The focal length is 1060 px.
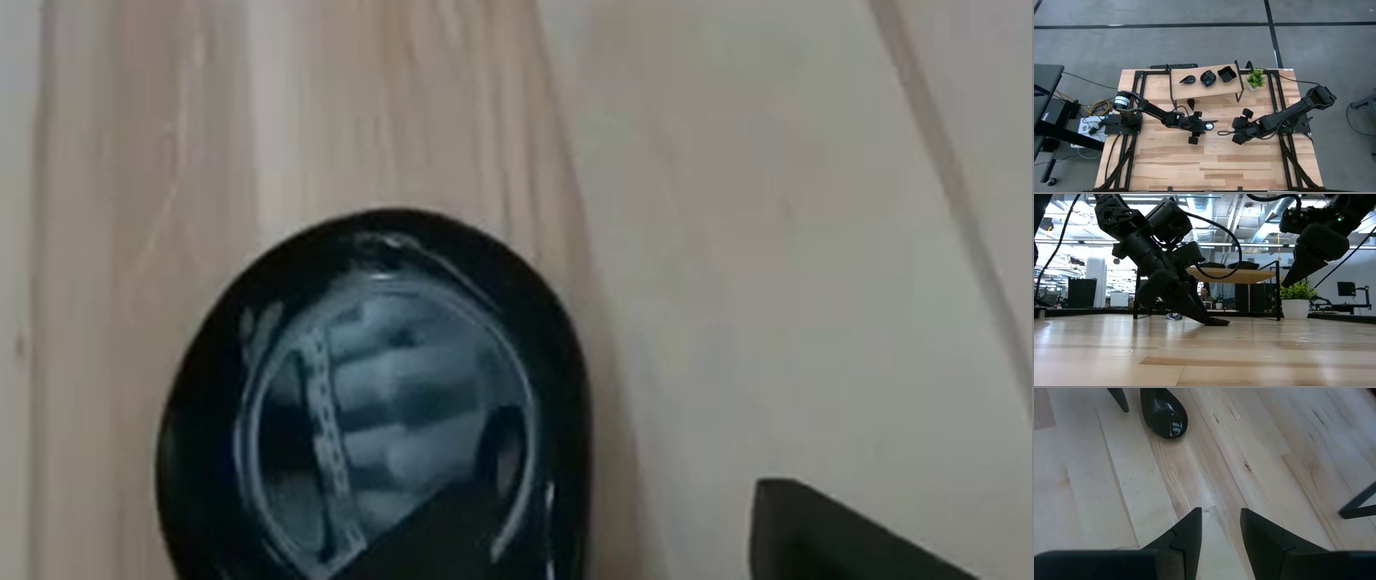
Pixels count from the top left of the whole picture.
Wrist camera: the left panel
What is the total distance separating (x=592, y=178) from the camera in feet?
0.469

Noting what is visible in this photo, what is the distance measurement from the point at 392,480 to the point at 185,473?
0.93 inches

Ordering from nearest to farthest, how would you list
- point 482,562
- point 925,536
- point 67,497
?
point 482,562 < point 925,536 < point 67,497

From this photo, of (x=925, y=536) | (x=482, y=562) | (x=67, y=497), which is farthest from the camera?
(x=67, y=497)

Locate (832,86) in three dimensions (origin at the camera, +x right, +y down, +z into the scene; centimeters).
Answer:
(4.2, -2.7, 14.2)

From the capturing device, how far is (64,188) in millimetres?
160

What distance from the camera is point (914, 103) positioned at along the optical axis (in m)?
0.138

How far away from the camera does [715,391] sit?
0.126m

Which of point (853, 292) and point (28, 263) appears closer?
point (853, 292)

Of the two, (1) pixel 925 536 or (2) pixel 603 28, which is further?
(2) pixel 603 28

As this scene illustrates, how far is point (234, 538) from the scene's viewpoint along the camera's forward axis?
0.113 meters

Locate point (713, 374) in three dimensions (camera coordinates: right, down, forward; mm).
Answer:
(24, 10, 127)

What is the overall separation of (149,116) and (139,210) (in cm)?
1.7

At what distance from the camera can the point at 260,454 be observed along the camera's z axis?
118 mm

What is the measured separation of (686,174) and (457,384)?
44 millimetres

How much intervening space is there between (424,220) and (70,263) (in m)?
0.058

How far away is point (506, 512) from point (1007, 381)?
0.195 feet

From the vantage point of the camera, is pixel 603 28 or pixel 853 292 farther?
pixel 603 28

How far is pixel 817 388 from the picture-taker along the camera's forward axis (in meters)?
0.124

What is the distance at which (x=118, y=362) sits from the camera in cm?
14.4

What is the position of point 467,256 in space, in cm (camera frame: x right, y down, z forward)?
(-0.6, -0.4, 12.6)

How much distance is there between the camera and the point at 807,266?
0.131 metres

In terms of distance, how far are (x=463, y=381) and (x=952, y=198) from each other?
6.5 centimetres
